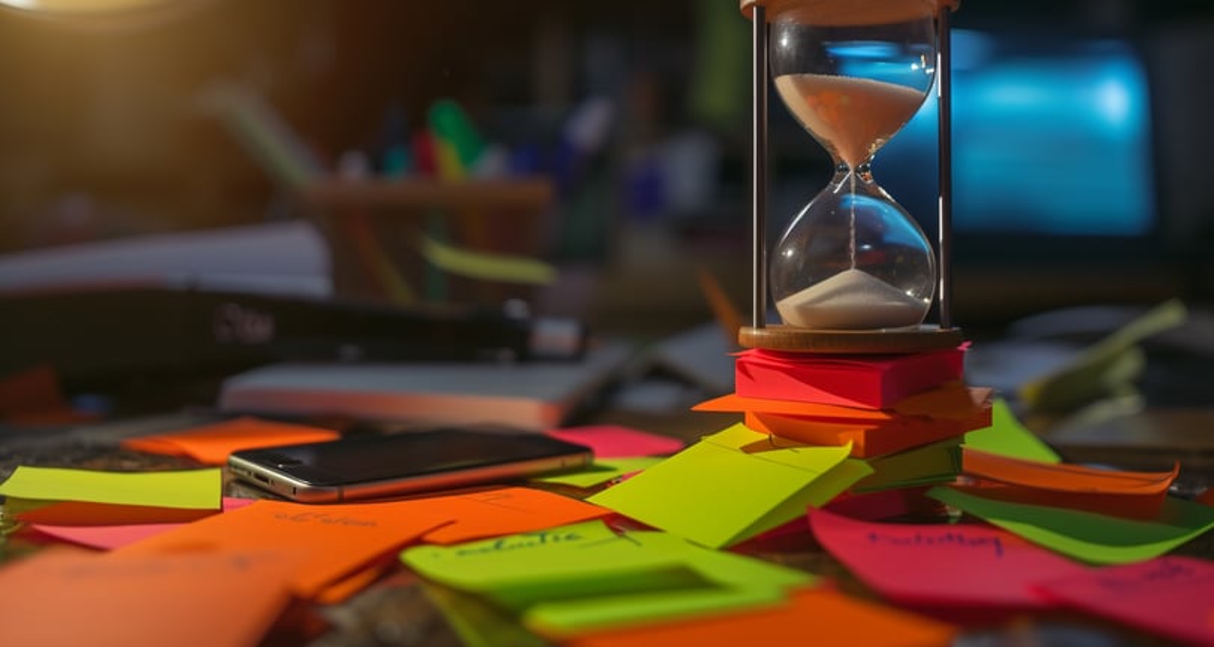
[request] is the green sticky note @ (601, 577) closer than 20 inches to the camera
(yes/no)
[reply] yes
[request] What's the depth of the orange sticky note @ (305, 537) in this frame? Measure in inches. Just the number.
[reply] 16.1
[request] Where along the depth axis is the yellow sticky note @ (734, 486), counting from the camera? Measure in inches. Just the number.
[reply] 16.8
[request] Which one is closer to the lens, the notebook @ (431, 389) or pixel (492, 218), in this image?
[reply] notebook @ (431, 389)
